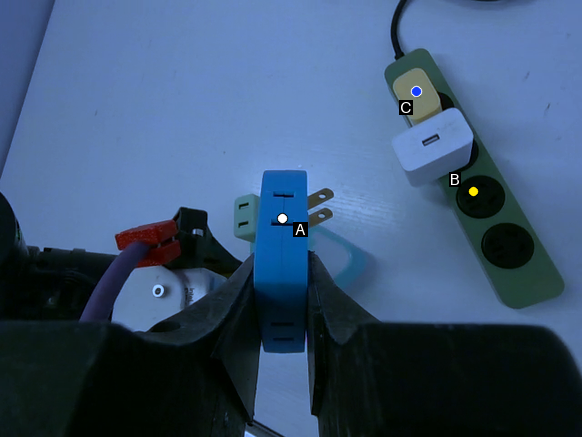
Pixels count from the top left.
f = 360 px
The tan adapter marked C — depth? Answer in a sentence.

The distance between the lens and the tan adapter marked C is 28.8 cm.

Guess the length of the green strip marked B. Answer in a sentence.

Measured end to end, the green strip marked B is approximately 11.7 cm.

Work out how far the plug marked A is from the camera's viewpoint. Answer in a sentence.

The plug marked A lies at roughly 11.8 cm from the camera.

